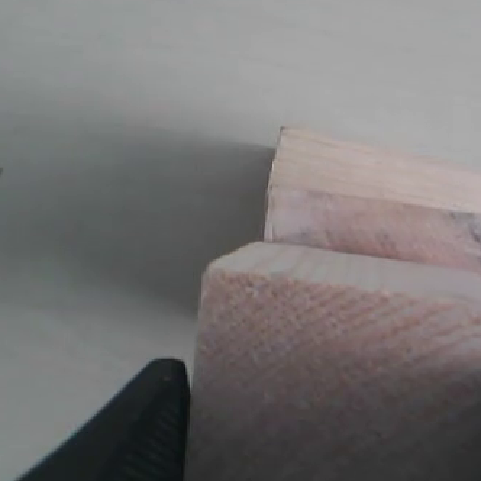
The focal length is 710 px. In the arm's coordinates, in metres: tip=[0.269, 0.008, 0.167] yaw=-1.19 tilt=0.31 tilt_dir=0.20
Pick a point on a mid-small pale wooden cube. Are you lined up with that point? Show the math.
Mid-small pale wooden cube: pixel (346, 446)
Spot straight below the gripper: (338, 408)
Error right in the image ≈ 0.000 m
Error up in the image ≈ -0.001 m
Image right, in the arm's axes = (cos(yaw), sin(yaw)) = (cos(-1.19), sin(-1.19)) = (0.372, -0.928)
Image up, in the arm's axes = (-sin(yaw), cos(yaw)) = (0.928, 0.372)
Move = error right × image right + error up × image up = 0.000 × (0.372, -0.928) + (-0.001) × (0.928, 0.372) = (-0.001, 0.000) m
New position = tip + move = (0.269, 0.008) + (-0.001, 0.000) = (0.268, 0.008) m
Distance to move = √((-0.001)² + 0.000²) = 0.001 m
Lined up (within 0.02 m)? 0.001 < 0.02, so yes
